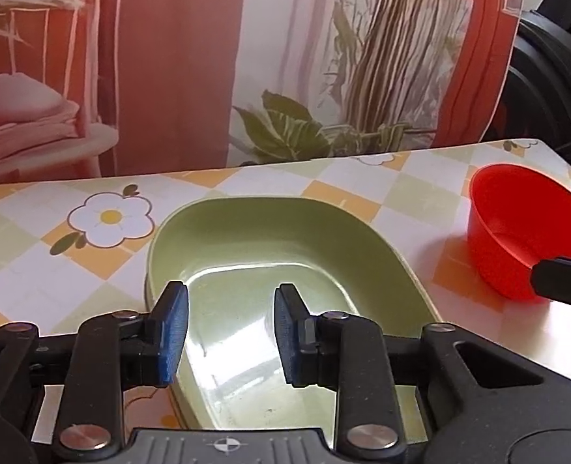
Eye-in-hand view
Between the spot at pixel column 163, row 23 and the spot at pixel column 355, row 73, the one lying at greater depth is the spot at pixel column 355, row 73.
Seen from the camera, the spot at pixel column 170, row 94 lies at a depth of 0.434 m.
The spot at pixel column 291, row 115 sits 0.508 m from the camera.
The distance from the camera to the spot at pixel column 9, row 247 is 0.271 m.
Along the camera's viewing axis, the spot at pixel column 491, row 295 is 0.318 m out.
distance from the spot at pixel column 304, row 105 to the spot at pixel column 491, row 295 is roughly 0.290 m
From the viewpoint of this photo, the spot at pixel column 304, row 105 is 0.510 m away.
